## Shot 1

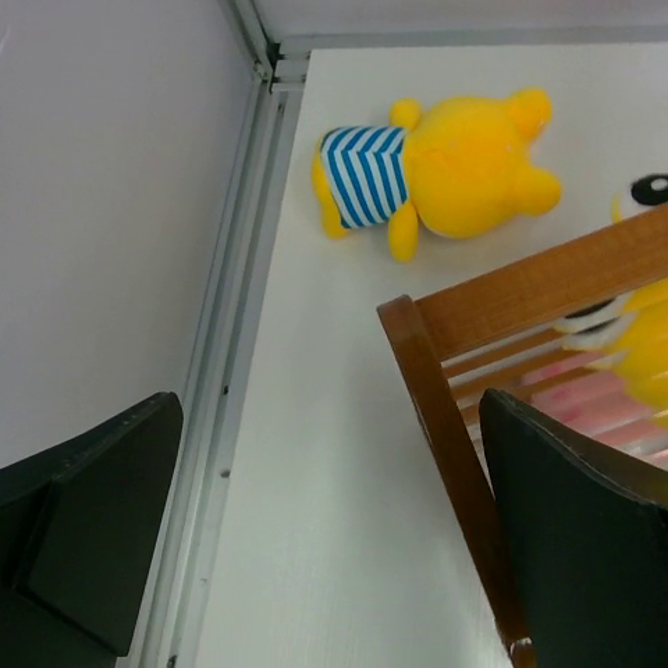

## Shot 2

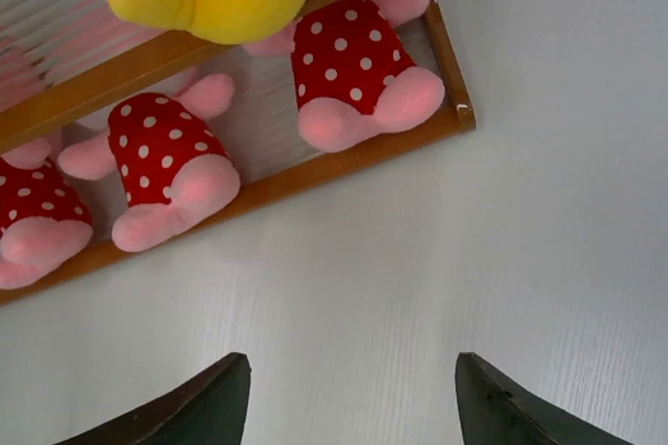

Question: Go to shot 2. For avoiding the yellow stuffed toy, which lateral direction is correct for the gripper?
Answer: right

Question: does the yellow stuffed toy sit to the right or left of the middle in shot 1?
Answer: right

